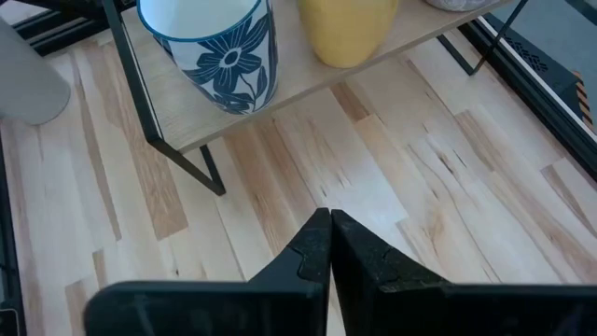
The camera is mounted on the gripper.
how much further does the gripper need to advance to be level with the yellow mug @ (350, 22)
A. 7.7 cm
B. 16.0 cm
B
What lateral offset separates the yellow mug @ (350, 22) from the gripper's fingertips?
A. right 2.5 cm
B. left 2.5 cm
A
